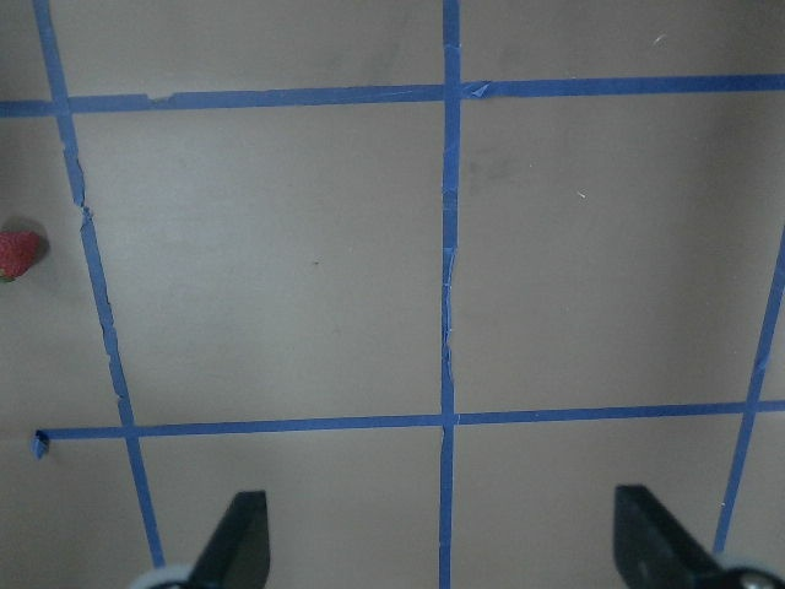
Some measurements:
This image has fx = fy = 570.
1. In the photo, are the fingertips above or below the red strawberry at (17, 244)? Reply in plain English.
The fingertips appear below the red strawberry at (17, 244) in the photo.
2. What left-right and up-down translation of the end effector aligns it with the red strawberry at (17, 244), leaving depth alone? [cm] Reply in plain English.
Approximately 25.5 centimetres left and 6.9 centimetres up.
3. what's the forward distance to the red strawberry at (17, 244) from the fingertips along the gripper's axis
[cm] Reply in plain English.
20.7 centimetres along the approach axis.
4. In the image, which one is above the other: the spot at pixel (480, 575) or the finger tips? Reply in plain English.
In the image, the finger tips are above the spot at pixel (480, 575).
